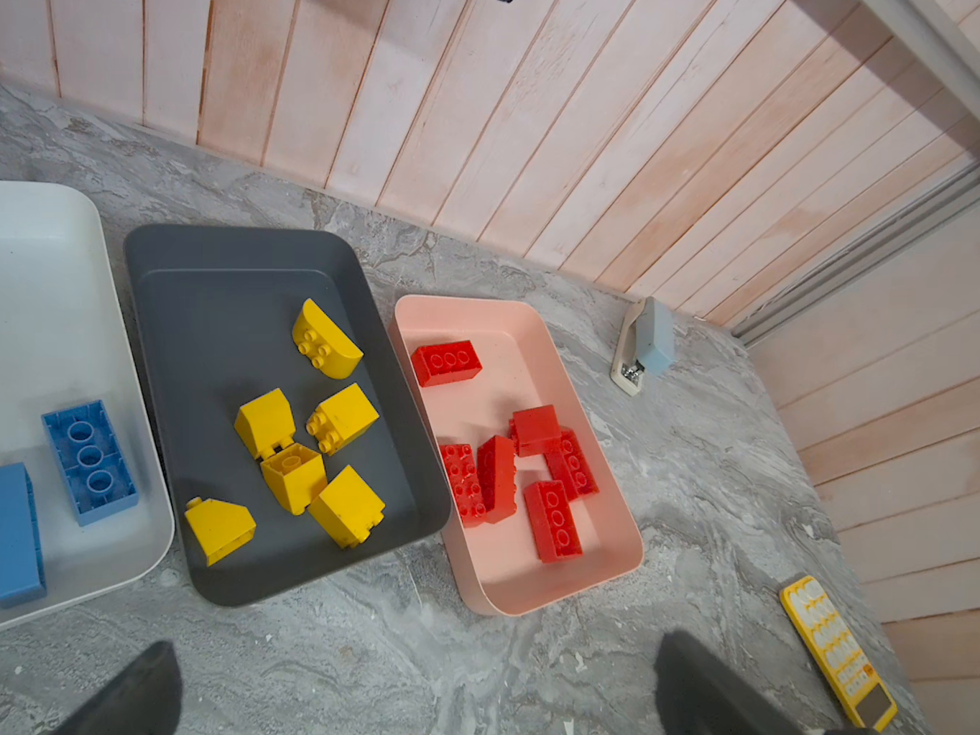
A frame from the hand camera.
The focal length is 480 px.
### To end up at the red bricks, should the grey tray at (205, 294) be nudged left or right?
right

### do the fingertips undershoot the grey tray at (205, 294) when the gripper goes 150mm forward?
Yes.

